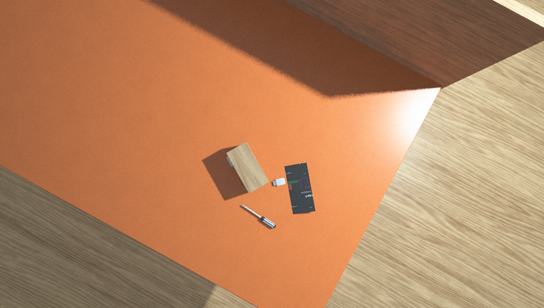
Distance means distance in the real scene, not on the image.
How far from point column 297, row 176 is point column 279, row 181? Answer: 59 mm
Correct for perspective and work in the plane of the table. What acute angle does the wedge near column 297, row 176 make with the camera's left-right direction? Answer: 80°
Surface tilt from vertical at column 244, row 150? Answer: 90°
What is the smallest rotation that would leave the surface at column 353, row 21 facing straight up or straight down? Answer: 90°
